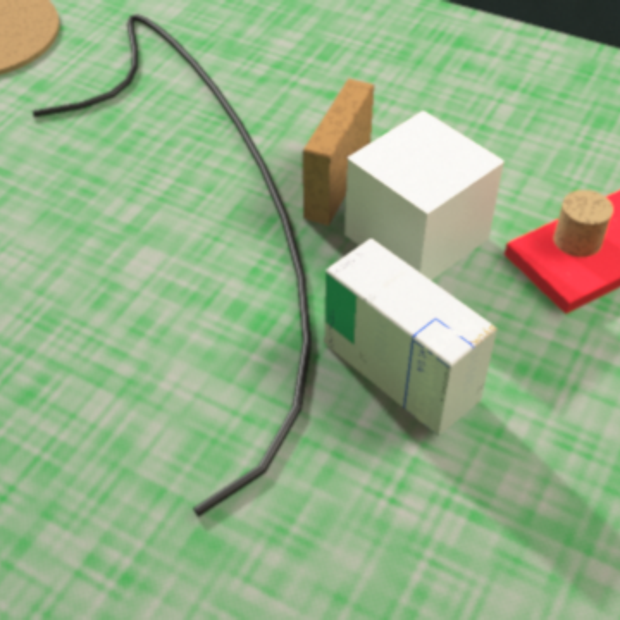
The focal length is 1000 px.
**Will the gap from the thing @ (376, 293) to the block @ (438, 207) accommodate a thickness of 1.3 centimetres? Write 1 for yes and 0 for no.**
1

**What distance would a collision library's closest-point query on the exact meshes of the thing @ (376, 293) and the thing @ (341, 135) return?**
5.9 centimetres.

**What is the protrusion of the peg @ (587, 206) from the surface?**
2.2 centimetres.

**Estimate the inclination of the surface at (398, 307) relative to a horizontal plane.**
0 deg.

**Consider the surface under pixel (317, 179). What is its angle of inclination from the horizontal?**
90 deg.

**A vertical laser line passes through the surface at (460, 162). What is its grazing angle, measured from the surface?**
90 deg.

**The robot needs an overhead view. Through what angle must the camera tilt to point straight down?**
41 deg.

